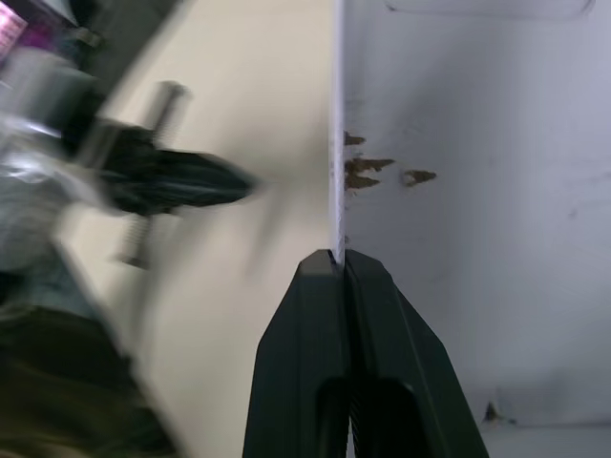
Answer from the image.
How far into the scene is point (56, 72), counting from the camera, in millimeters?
It's about 193 mm away.
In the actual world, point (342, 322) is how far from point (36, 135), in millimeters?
Roughly 201 mm.
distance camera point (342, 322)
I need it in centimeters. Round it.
The camera is 7 cm from point (342, 322).
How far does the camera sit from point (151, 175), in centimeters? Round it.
Its depth is about 23 cm.
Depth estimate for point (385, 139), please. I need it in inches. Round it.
About 6 in from the camera.
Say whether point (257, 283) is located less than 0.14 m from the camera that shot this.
No.
